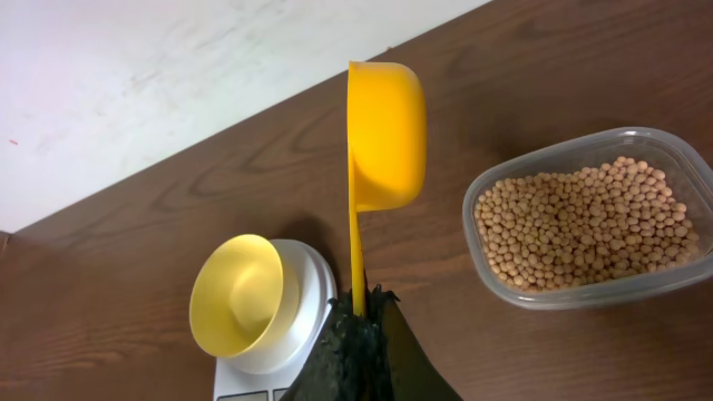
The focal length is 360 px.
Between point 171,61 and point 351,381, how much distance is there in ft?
1.822

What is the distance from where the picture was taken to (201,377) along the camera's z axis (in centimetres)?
42.9

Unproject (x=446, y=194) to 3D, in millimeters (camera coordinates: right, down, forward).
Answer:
(101, -4, 390)

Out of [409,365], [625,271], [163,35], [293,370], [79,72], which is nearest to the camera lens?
[409,365]

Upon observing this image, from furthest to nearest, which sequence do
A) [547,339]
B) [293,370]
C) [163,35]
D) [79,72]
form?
[79,72], [163,35], [293,370], [547,339]

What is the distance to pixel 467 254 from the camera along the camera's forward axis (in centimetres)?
35.2

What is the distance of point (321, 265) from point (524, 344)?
20.5 cm

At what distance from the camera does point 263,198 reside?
512mm

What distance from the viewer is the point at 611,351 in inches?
10.73

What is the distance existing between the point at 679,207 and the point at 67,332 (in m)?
0.799

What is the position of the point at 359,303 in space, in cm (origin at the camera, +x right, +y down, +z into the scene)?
(0.2, 2.5, 8.5)

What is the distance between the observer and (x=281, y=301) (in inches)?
12.73

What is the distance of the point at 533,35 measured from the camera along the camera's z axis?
0.432 metres

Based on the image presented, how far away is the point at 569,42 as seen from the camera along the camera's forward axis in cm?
40.5

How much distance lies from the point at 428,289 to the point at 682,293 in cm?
19.4

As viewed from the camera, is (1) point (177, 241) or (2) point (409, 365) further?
(1) point (177, 241)

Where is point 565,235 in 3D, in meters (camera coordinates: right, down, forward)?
(0.160, 0.028, 0.271)

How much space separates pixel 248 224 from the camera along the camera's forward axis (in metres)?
0.503

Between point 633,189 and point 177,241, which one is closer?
point 633,189

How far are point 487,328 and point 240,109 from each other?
1.594 feet

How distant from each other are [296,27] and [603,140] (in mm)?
388

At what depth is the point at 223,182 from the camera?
1.867 feet
